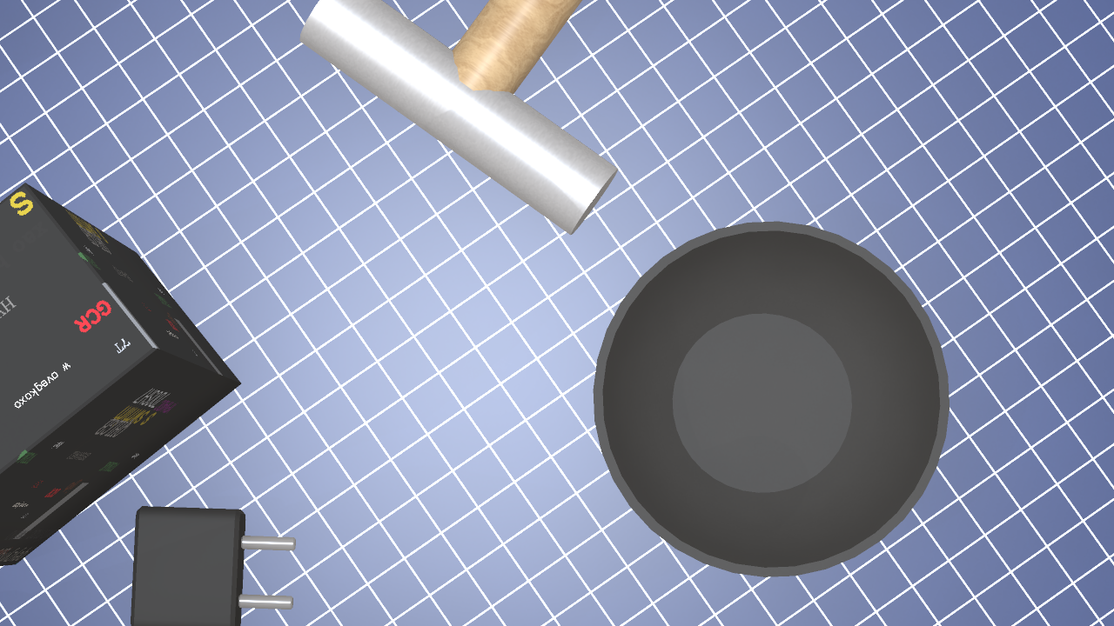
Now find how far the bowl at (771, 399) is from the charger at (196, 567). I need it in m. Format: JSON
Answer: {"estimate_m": 0.195}
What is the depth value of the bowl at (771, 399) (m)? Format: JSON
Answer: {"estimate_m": 0.761}
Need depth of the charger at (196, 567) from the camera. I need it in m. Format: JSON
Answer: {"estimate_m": 0.742}
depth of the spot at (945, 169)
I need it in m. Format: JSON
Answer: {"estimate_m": 0.772}
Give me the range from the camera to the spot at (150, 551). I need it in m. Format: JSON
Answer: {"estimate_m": 0.742}
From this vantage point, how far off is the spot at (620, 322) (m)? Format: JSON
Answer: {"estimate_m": 0.731}
